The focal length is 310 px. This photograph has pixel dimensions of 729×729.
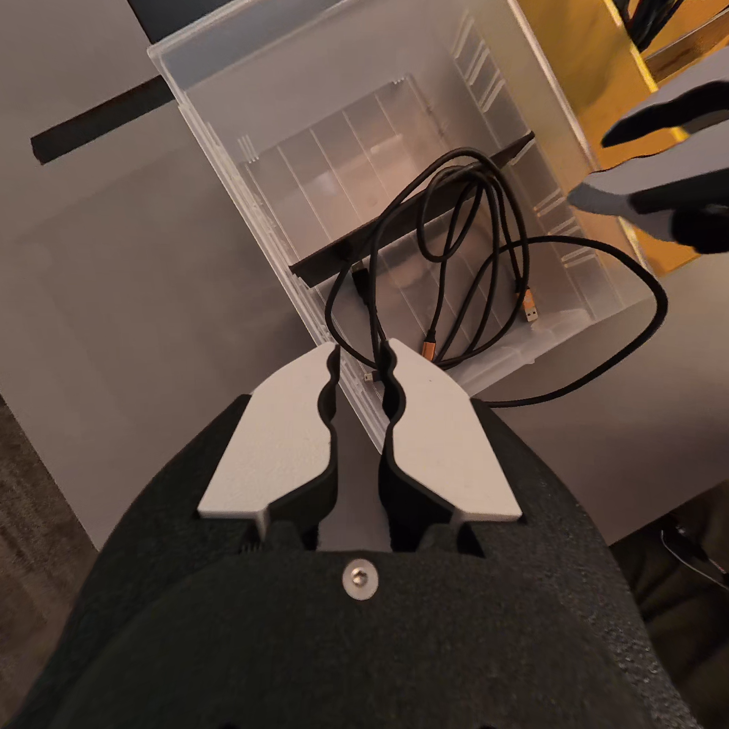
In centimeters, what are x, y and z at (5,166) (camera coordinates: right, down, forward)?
(-31.7, -17.5, 27.0)

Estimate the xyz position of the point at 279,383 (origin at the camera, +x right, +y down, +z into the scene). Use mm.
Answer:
(-28, 6, 100)

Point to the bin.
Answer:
(221, 130)

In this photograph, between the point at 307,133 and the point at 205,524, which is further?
the point at 307,133

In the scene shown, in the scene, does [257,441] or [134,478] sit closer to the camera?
[257,441]

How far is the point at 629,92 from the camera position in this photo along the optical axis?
20.9 centimetres

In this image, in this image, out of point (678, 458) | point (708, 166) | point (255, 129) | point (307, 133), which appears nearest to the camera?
point (708, 166)

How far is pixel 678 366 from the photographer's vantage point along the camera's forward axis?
31.0cm

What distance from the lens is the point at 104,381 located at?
0.919ft

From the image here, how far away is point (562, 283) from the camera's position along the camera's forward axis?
268 mm

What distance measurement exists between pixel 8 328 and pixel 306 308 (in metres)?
0.29

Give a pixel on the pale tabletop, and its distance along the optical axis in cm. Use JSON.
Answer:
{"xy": [118, 276], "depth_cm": 27.8}

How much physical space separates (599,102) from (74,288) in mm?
459

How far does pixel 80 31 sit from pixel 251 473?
1.442ft

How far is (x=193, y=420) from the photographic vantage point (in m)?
0.28

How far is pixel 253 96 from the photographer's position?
239mm

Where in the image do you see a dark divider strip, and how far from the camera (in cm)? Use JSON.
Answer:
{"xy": [327, 256], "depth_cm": 22.4}

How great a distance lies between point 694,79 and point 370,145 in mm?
218

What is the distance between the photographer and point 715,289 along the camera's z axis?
310 millimetres

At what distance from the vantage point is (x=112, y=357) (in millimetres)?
280
